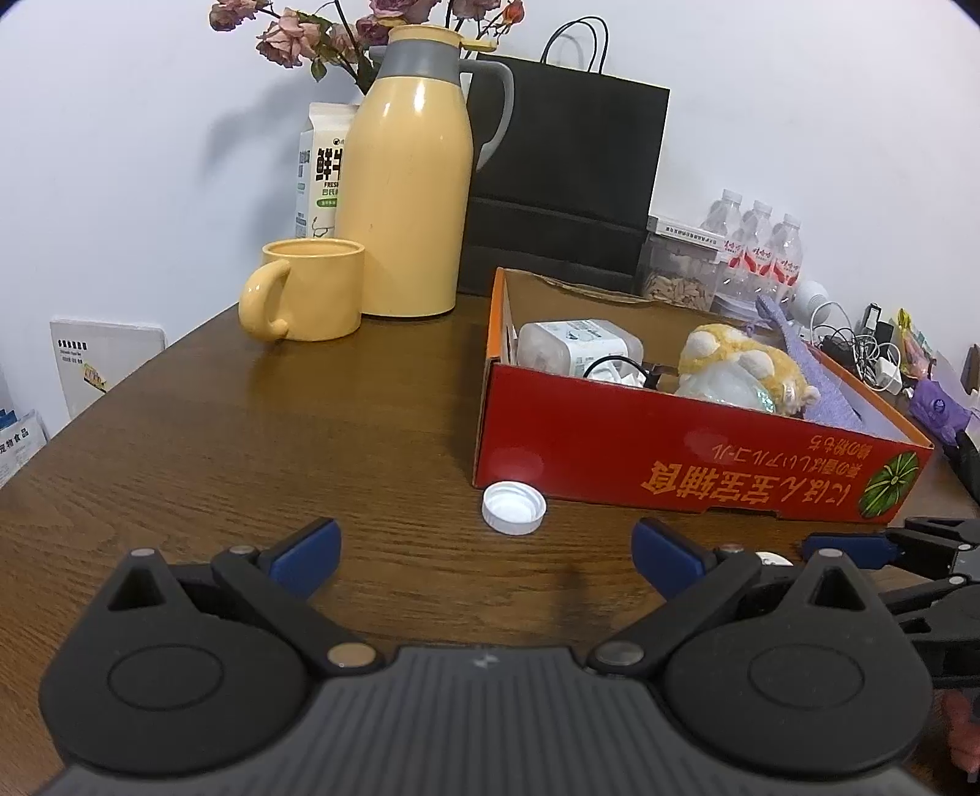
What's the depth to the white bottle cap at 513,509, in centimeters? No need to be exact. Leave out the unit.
21
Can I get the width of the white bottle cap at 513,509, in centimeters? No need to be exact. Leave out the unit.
3
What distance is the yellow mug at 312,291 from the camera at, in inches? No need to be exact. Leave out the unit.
14
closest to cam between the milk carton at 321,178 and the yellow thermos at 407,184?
yellow thermos
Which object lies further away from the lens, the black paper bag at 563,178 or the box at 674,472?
black paper bag
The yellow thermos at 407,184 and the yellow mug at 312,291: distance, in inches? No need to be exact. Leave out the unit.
5
